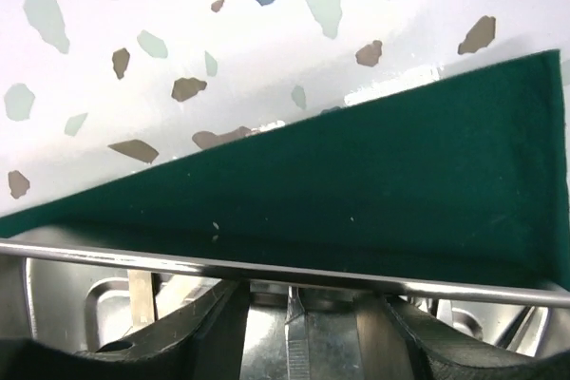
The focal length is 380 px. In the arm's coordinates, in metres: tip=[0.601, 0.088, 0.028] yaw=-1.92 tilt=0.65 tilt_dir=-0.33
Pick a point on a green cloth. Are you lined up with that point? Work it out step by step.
Green cloth: pixel (436, 180)
Where the gripper would land if lowered vertically: (300, 273)
Offset right in the image ~ 0.052 m
Offset up in the image ~ 0.039 m
Image right, in the arm's axes = (cos(yaw), sin(yaw)) = (cos(-1.92), sin(-1.92)) = (-0.342, -0.940)
Image up, in the arm's axes = (-sin(yaw), cos(yaw)) = (0.940, -0.342)
Move = offset right * image right + offset up * image up = 0.052 * (-0.342, -0.940) + 0.039 * (0.940, -0.342) = (0.019, -0.062) m
Goal = tip + move = (0.601, 0.088) + (0.019, -0.062) = (0.620, 0.026) m
Distance to move = sqrt(0.019**2 + (-0.062)**2) = 0.065 m
Lined up (within 0.02 m)? 0.065 >= 0.02, so no
